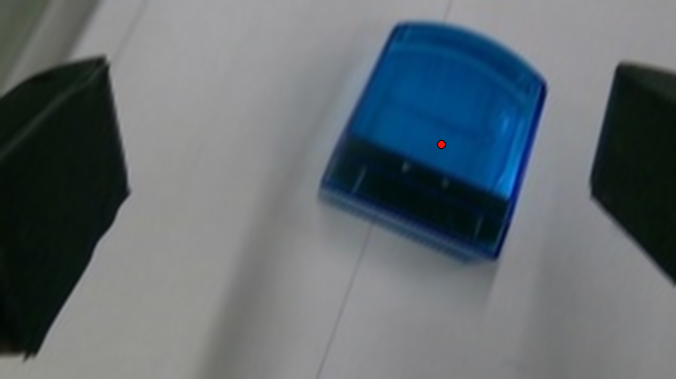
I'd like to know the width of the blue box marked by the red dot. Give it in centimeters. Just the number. 4.8
